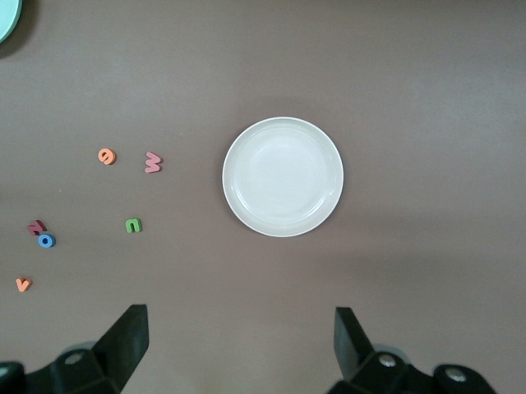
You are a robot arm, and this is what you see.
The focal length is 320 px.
(1) I need to point straight at the beige plate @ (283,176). How much left/right, how much up/down? I need it in cm. No need to be exact. Just the number. Positive means right and up.
Solution: +5, +5
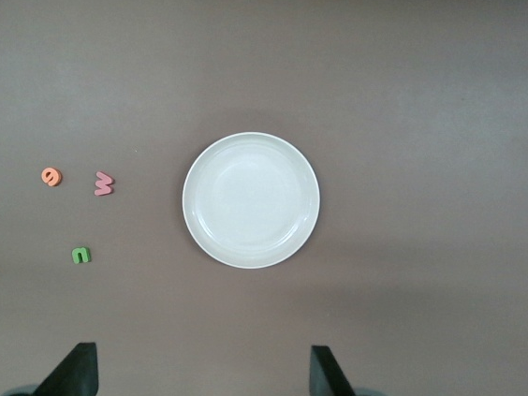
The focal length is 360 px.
(2) I need to point straight at the beige plate @ (250,199). How much left/right, how much up/down? I need it in cm. No need to be exact. Just the number. Use signs: + is right and up.
Solution: +4, +5
